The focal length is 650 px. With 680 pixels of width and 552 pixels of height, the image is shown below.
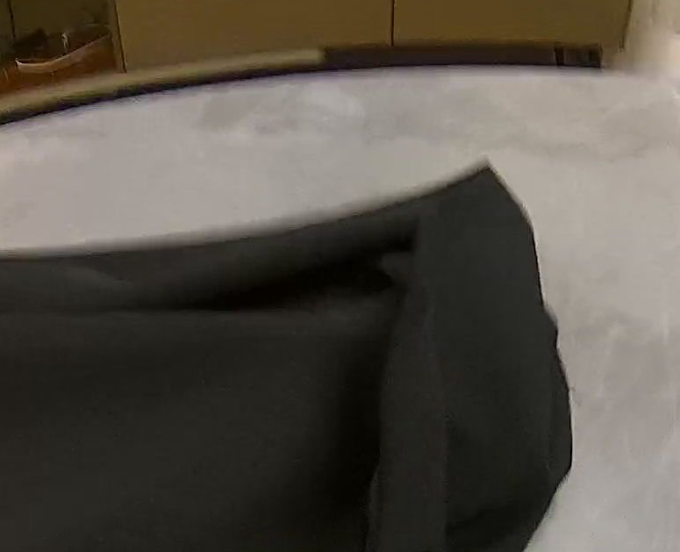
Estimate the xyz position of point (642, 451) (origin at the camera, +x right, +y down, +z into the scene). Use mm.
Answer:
(103, 57, 199)

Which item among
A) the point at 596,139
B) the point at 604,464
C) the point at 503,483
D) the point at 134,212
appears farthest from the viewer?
the point at 596,139

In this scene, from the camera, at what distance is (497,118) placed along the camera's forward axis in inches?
15.91

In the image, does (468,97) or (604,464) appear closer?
(604,464)

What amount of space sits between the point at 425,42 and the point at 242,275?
130.6cm

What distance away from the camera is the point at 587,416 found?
0.21 m

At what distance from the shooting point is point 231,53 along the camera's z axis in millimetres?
1337

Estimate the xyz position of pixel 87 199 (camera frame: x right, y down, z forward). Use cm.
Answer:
(-13.6, -4.4, 33.6)

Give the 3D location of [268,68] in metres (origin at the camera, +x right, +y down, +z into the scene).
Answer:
(-0.160, -0.461, 1.389)

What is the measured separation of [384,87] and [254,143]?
4.50 inches

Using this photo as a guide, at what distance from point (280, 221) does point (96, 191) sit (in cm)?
11.2

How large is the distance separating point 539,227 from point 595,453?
0.436ft

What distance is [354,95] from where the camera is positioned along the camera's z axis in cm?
43.0

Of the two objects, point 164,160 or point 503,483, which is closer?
point 503,483

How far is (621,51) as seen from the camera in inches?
59.86

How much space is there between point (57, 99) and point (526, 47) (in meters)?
1.09

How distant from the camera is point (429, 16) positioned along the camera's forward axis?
1.37m

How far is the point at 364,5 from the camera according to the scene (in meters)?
1.33

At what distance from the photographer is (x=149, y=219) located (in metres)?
0.32

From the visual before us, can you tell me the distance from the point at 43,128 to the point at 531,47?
1358 mm

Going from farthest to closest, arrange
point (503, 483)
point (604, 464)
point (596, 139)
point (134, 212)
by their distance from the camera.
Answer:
point (596, 139) > point (134, 212) > point (604, 464) > point (503, 483)

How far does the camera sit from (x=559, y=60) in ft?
5.08

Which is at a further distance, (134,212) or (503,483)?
(134,212)
